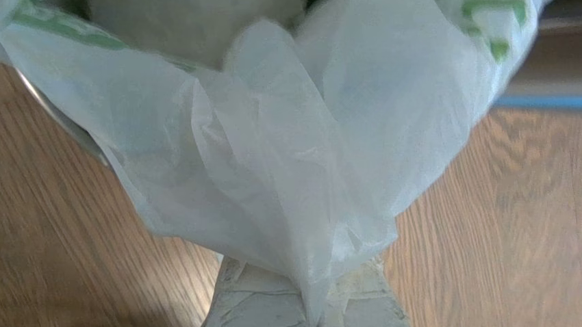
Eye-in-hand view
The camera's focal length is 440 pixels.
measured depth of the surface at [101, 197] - 43.5cm
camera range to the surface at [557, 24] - 44.2cm
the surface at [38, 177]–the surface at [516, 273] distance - 62.8cm
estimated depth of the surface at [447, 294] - 60.8cm
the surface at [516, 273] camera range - 64.2cm
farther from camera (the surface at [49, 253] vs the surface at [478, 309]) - The surface at [478, 309]
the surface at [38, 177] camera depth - 41.2cm
